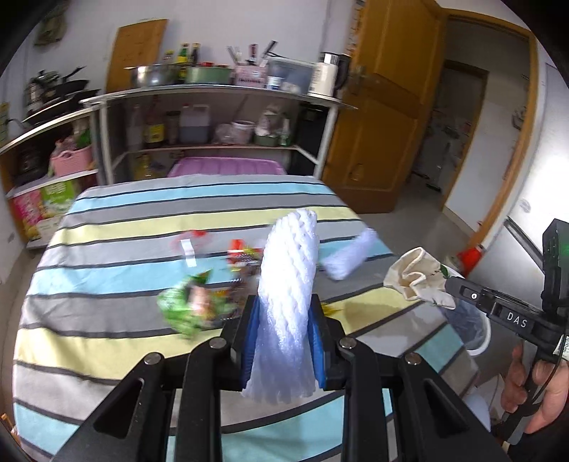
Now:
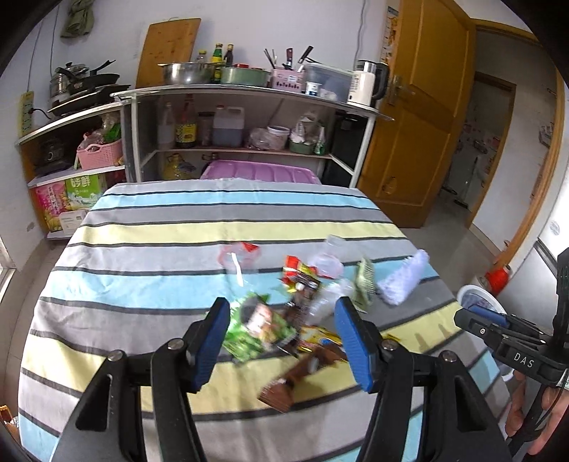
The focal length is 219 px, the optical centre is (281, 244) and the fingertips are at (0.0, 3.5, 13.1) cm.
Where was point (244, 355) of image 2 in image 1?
[188, 332]
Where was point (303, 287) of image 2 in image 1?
[244, 265]
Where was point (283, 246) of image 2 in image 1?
[234, 232]
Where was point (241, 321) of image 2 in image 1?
[185, 301]
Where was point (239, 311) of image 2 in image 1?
[183, 292]
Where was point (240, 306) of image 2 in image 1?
[184, 288]
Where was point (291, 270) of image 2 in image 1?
[234, 252]
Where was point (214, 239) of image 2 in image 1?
[172, 231]
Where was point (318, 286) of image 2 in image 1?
[258, 264]
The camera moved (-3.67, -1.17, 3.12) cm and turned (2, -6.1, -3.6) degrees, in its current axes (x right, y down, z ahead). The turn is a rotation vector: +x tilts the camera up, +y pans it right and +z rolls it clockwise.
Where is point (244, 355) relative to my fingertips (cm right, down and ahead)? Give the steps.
Match in image 1: (188, 332)
Lens distortion: too large to triangulate
Depth by eye ≈ 13.6 cm
Right of the camera ≈ -2.5 cm
Down from the camera ≈ 7.7 cm
From the fingertips = (right, down, depth) - fingertips = (-2.5, 7.7, 13.6) - (0.0, 3.5, 13.1) = (-2.5, 4.2, 0.5) cm
Would closing now pinch that exact spot? no
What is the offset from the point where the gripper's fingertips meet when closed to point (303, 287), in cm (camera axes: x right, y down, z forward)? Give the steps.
Match in image 1: (244, 265)
Lens distortion: small
With the camera's turn undone = (244, 265) rotated by (-2, 6.1, 3.6) degrees = (266, 271)
Shift in x = 266 - 303 = -37 px
Pixels from centre = 266 - 281 = -15 px
Depth = (focal length * move right - pixels from centre * move ahead) / shift = (219 * (-3.67) - (-15) * 3.12) / (-37) = (-803.73 - (-46.8)) / (-37) = -756.93 / (-37) = 20.5 cm
Right of the camera ≈ 2.1 cm
Down from the camera ≈ 4.2 cm
From the fingertips = (right, down, depth) - fingertips = (2.1, 4.2, 20.5) - (0.0, 3.5, 13.1) = (2.1, 0.7, 7.4) cm
Would closing now pinch that exact spot? no
